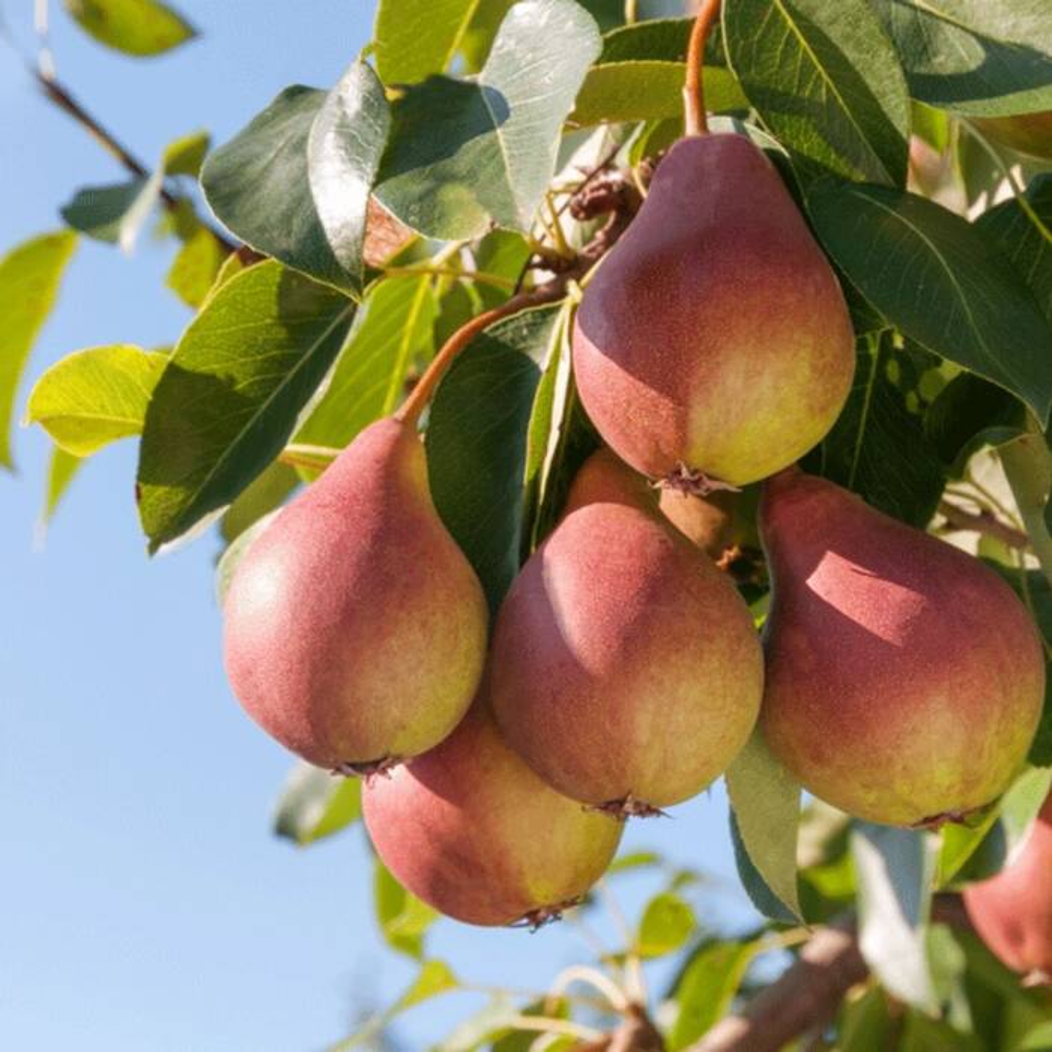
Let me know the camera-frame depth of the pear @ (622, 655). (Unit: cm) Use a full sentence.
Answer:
Looking through the camera, the pear @ (622, 655) is about 61.3cm away.
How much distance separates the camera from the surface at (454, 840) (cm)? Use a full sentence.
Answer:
In this image, the depth of the surface at (454, 840) is roughly 65.5cm.
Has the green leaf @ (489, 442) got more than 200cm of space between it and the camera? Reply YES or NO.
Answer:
NO
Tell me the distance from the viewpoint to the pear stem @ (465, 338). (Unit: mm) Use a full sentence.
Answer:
The camera is separated from the pear stem @ (465, 338) by 712mm.
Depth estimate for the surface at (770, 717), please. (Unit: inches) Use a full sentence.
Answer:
The depth of the surface at (770, 717) is 25.1in.
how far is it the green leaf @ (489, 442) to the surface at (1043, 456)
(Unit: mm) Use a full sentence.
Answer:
The Euclidean distance from the green leaf @ (489, 442) to the surface at (1043, 456) measures 133mm.
